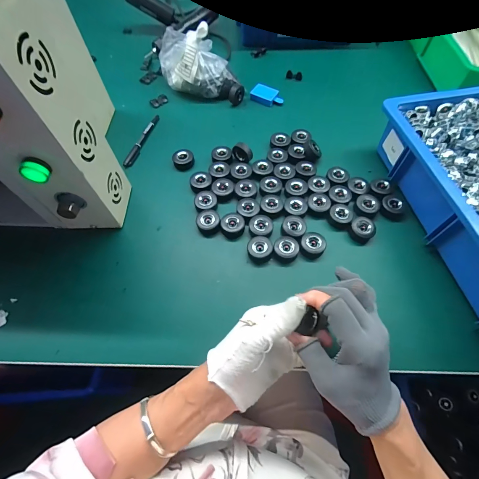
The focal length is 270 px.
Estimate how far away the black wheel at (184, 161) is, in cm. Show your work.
Edge pixels: (172, 160), (194, 160)
True size ≈ 4.0 cm
Apparent size = 194 - 172 = 22 px
Distance from the camera = focal length × true size / apparent size = 270 × 4.0 / 22 = 49.1 cm
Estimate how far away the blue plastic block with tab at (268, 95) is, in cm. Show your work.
Edge pixels: (250, 90), (283, 103)
True size ≈ 7.5 cm
Apparent size = √((283 - 250)² + (103 - 90)²) = 35 px
Distance from the camera = focal length × true size / apparent size = 270 × 7.5 / 35 = 57.9 cm
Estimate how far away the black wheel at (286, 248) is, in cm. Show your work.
Edge pixels: (286, 236), (286, 263)
True size ≈ 4.1 cm
Apparent size = 263 - 236 = 27 px
Distance from the camera = focal length × true size / apparent size = 270 × 4.1 / 27 = 41.0 cm
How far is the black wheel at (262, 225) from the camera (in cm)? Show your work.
Edge pixels: (248, 225), (273, 225)
True size ≈ 3.9 cm
Apparent size = 273 - 248 = 25 px
Distance from the camera = focal length × true size / apparent size = 270 × 3.9 / 25 = 42.1 cm
